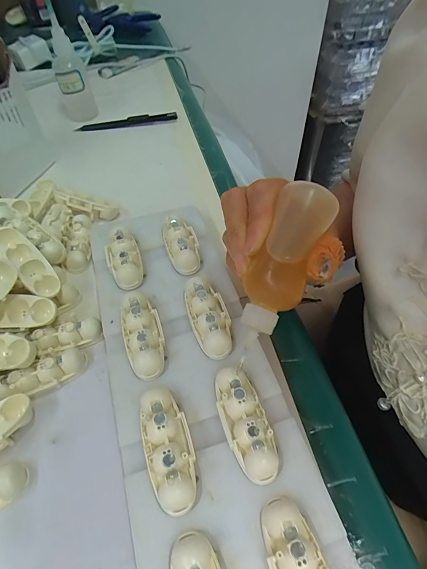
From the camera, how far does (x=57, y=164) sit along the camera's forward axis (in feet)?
1.29

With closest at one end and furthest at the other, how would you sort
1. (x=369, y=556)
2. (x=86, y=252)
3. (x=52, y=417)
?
1. (x=369, y=556)
2. (x=52, y=417)
3. (x=86, y=252)

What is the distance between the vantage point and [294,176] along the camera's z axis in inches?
49.18

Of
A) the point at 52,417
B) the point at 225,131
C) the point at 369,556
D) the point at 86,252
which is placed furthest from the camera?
the point at 225,131

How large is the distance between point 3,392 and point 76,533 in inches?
3.78

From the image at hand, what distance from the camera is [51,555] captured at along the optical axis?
175 mm

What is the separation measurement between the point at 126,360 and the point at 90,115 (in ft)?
1.26

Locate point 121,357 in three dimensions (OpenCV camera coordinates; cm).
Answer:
(-6.1, 4.8, 22.2)

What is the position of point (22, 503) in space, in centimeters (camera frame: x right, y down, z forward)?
(-10.7, 12.3, 18.9)

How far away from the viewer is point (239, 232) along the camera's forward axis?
202mm

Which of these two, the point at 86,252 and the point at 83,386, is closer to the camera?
the point at 83,386

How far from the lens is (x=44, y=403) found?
0.22m

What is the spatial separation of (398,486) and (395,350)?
155 mm

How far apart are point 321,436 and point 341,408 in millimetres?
26

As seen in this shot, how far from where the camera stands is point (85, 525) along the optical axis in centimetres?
18.3

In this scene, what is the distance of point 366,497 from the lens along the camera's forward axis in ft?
0.62

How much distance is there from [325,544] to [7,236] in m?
0.28

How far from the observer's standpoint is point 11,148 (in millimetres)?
339

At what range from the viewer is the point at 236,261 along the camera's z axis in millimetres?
203

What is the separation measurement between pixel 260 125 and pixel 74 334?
0.98 meters

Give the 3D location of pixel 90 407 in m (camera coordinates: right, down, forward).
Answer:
(-0.081, 0.080, 0.221)

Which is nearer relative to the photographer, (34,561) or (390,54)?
(34,561)

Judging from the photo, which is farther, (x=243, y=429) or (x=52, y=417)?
(x=52, y=417)
